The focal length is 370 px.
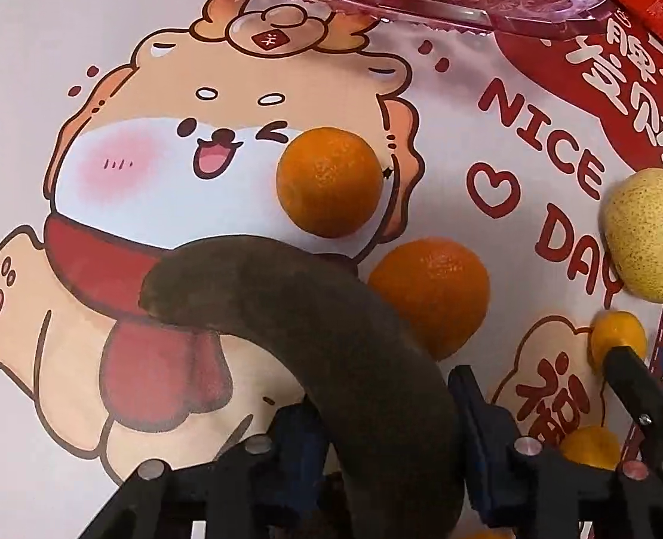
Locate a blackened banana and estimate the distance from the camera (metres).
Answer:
[324,350], 0.090 metres

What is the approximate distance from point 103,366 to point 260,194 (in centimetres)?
9.8

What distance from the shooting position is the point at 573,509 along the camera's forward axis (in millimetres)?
48

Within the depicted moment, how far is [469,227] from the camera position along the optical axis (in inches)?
6.17

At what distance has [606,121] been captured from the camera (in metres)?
0.188

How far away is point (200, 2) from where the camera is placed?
0.544ft

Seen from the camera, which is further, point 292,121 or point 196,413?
point 292,121

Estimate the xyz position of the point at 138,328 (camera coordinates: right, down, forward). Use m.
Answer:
(-0.079, 0.023, 0.133)

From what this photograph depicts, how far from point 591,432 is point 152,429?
19.1 centimetres

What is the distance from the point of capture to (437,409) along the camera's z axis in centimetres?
8.8

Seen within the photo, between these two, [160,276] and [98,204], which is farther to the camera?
[98,204]

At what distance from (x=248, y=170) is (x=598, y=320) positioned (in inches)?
7.45

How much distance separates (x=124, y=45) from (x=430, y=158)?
0.183 m

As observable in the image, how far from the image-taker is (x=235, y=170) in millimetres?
149

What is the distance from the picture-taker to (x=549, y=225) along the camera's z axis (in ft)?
0.536

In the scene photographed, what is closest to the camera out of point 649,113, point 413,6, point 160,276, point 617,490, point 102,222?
point 617,490

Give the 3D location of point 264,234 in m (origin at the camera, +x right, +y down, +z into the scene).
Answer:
(-0.027, -0.014, 0.145)

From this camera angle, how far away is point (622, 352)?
0.395ft
